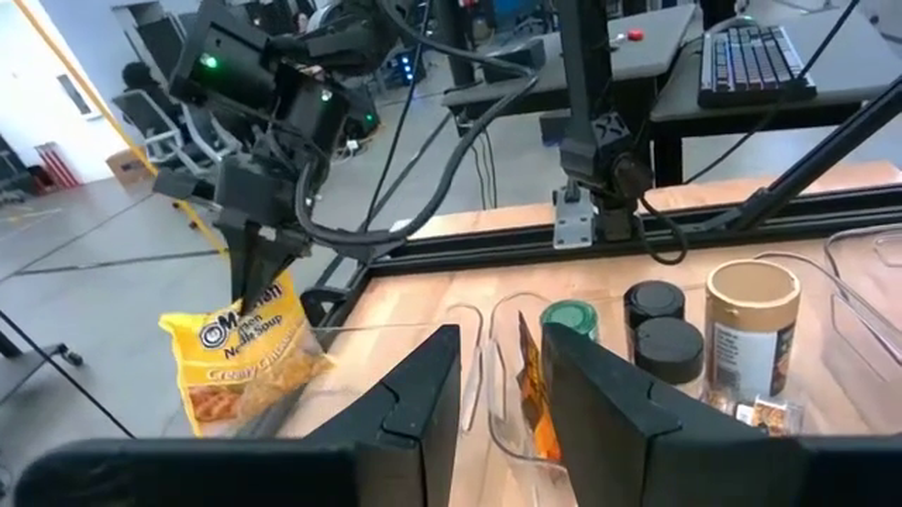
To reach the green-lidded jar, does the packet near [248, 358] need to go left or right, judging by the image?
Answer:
right
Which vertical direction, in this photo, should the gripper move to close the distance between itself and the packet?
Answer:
down
